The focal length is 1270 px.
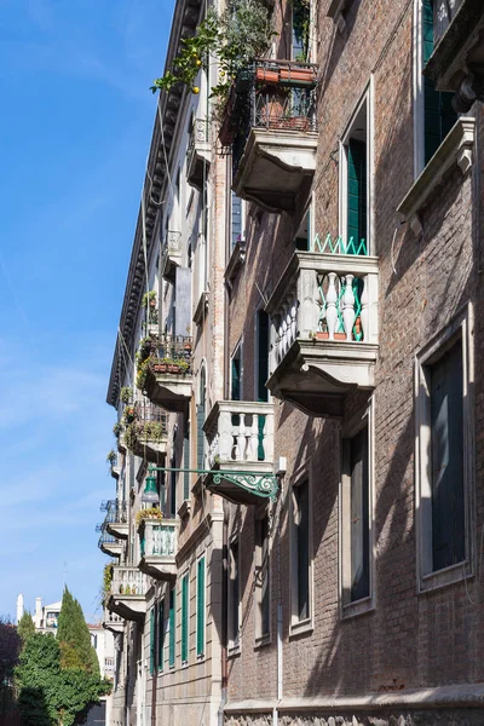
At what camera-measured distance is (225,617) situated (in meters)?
22.6

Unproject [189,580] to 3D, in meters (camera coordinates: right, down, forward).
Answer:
(-1.14, 4.69, 27.50)

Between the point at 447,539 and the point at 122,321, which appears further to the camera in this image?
the point at 122,321

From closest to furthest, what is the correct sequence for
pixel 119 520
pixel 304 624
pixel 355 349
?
pixel 355 349 → pixel 304 624 → pixel 119 520

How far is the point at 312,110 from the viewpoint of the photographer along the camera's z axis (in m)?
16.1

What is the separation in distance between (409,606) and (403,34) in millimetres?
5388

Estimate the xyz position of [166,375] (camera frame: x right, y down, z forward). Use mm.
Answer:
(-1711, 287, 28797)

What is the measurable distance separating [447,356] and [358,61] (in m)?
4.64

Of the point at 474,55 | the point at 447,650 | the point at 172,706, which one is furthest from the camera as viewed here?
the point at 172,706

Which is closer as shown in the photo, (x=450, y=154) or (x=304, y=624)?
(x=450, y=154)

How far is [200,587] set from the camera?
83.1 ft

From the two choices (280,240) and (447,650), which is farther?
(280,240)

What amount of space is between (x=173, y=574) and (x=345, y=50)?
18.5 metres

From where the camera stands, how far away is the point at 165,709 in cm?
3147

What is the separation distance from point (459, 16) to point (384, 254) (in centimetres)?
589

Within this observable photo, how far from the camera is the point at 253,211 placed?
20391 millimetres

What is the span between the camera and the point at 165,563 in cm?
3061

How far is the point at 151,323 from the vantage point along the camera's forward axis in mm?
36750

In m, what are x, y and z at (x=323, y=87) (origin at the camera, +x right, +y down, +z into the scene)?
(1.00, -3.38, 15.63)

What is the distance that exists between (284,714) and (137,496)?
3039 centimetres

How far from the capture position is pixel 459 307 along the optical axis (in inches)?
400

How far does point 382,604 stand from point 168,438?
22.8 m

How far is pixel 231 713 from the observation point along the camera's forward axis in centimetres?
2047
